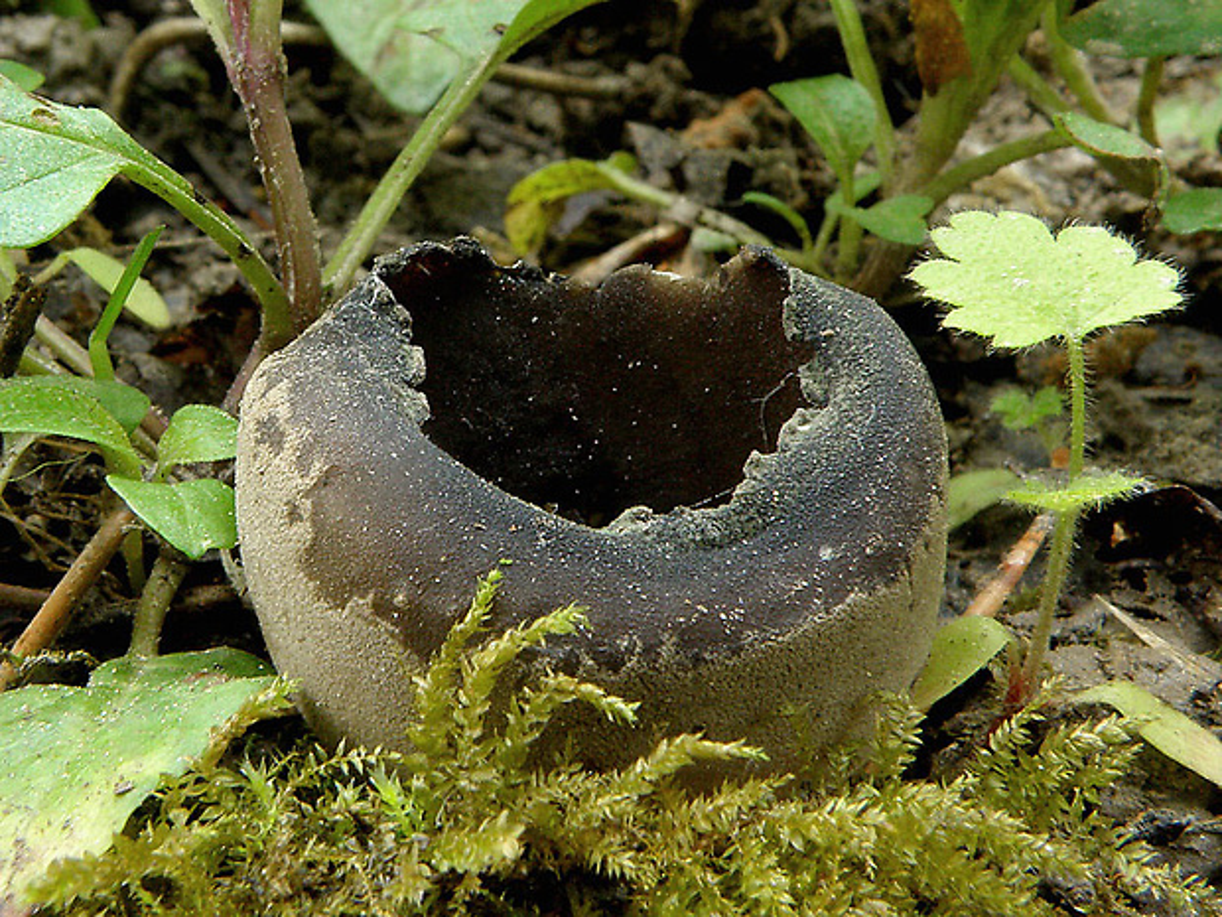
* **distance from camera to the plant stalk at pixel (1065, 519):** 10.8 cm.
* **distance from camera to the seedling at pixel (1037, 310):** 10.4 cm.
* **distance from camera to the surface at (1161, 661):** 12.1 cm.
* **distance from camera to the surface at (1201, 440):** 14.5 cm.
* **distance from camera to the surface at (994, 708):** 11.6 cm.
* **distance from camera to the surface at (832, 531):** 9.9 cm.
